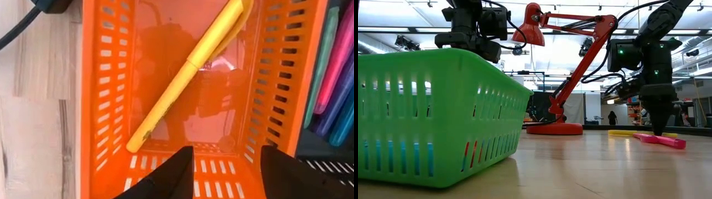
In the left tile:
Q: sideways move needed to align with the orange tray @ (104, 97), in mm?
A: 64 millimeters to the left.
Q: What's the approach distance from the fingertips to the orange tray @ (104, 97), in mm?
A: Approximately 31 millimeters.
